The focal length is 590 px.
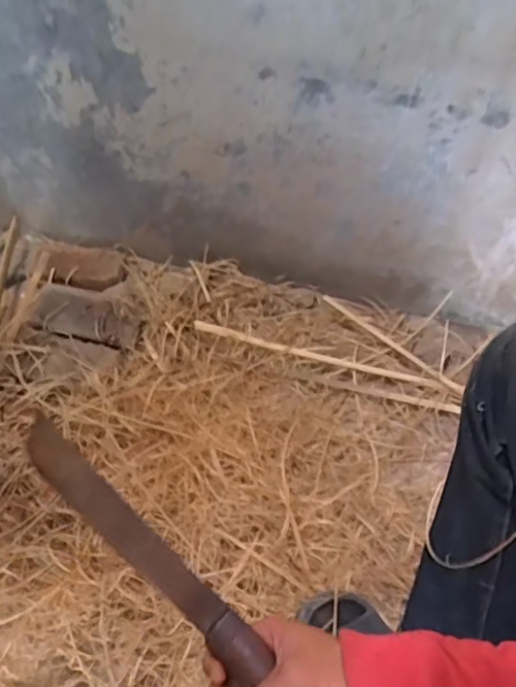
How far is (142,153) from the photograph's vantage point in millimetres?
1155

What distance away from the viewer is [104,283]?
1.185 m

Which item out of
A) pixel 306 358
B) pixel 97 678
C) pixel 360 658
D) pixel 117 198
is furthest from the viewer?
pixel 117 198

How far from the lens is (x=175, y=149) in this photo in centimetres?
113.4

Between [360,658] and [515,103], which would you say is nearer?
[360,658]

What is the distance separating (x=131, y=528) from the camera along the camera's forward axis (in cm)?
49.5

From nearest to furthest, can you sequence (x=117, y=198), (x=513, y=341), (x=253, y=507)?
(x=513, y=341) → (x=253, y=507) → (x=117, y=198)

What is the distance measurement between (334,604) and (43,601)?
0.361 meters

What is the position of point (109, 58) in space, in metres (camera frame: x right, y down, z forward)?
(-0.257, -0.484, 1.061)

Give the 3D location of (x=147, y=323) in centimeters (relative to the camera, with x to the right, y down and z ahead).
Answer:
(-20.5, -3.5, 110.0)

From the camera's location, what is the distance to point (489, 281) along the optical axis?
44.11 inches

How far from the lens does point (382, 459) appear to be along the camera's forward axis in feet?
3.109

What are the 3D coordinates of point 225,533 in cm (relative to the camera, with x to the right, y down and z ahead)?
(-4.4, 25.5, 77.2)

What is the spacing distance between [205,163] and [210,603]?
87.2 centimetres

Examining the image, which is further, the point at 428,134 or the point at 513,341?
the point at 428,134

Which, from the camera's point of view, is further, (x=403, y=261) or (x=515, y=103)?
(x=403, y=261)

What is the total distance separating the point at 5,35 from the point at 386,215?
74.0 centimetres

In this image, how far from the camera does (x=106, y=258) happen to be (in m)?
1.220

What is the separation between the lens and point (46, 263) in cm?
116.1

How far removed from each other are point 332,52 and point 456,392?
2.019 feet

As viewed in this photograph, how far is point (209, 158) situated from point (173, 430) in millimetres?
533

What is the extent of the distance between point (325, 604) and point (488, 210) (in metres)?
0.716

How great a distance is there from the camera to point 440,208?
1.086 meters
